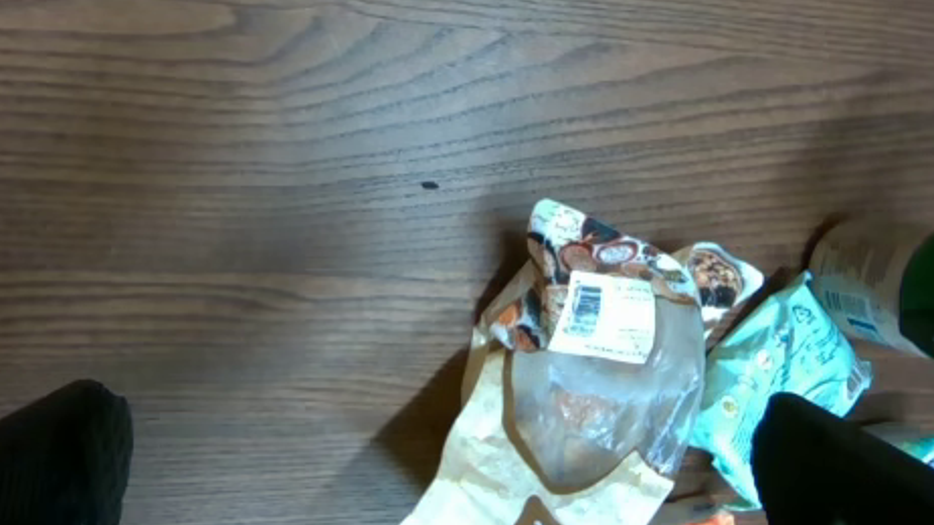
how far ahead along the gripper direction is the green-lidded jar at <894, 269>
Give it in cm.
~20.5 centimetres
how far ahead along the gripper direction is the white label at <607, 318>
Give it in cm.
~16.5 centimetres
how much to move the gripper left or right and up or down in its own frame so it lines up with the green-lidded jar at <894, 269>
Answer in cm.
right: 22.9 centimetres and down: 10.7 centimetres
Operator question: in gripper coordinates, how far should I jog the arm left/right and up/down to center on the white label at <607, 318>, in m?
right: 0.075 metres and down: 0.106 metres
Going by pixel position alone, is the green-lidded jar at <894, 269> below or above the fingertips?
above
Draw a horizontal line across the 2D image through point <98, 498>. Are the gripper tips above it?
yes
